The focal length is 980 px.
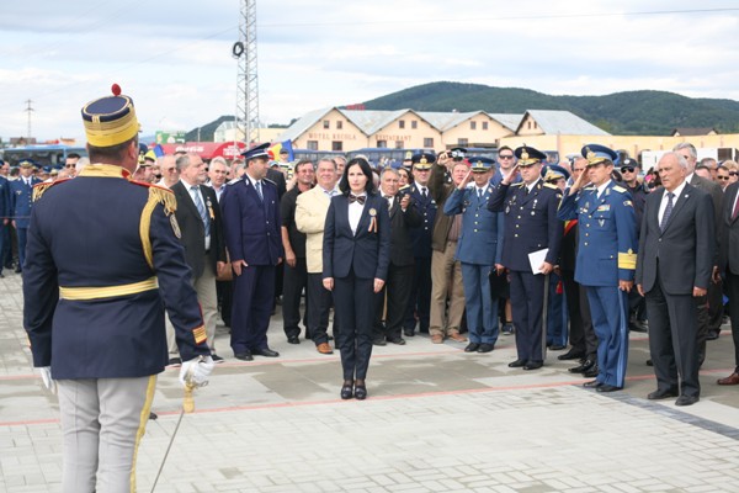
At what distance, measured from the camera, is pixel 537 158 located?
998cm

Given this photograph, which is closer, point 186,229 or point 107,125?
point 107,125

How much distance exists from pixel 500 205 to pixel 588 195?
1.46 m

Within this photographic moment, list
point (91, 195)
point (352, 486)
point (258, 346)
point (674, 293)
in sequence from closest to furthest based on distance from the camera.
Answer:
point (91, 195) < point (352, 486) < point (674, 293) < point (258, 346)

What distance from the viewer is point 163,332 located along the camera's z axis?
4.67m

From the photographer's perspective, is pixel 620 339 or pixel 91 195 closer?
pixel 91 195

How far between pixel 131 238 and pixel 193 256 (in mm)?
5336

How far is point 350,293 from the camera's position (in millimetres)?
8789

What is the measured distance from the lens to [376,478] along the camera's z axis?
6.20 m

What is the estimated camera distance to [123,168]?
4594 mm

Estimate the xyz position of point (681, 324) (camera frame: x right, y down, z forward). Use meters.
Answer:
(2.66, 0.67, 8.39)

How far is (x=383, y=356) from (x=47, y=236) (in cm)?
653

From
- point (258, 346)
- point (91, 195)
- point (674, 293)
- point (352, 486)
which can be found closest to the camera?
point (91, 195)

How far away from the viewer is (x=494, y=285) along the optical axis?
36.8 feet

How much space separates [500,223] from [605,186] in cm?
197

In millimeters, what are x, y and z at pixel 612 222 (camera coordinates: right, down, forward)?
(2228, -220, 9008)

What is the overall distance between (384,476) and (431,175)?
20.1 feet

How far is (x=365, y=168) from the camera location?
29.5 ft

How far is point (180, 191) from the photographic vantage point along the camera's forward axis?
969 cm

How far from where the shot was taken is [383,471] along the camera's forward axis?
6.35 meters

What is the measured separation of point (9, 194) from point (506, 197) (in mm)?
12187

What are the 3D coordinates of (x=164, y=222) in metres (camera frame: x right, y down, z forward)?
(-0.94, -0.11, 4.52)
